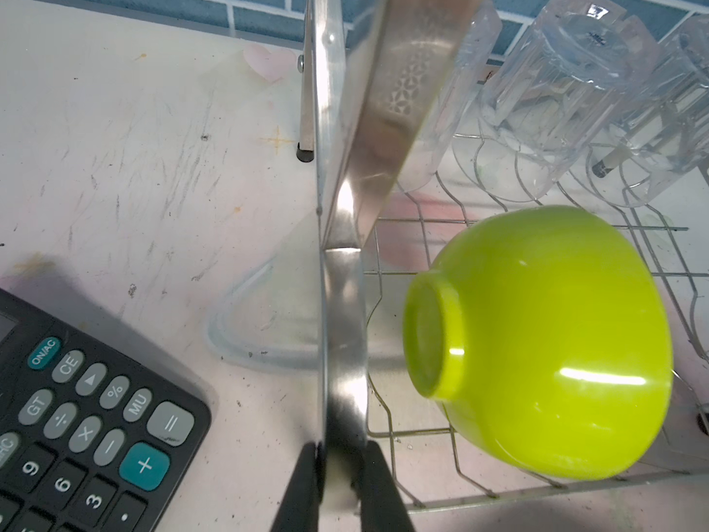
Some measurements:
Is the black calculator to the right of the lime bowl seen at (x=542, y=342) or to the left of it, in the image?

Left.

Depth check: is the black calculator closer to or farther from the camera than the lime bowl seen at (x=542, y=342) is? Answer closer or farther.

Farther.

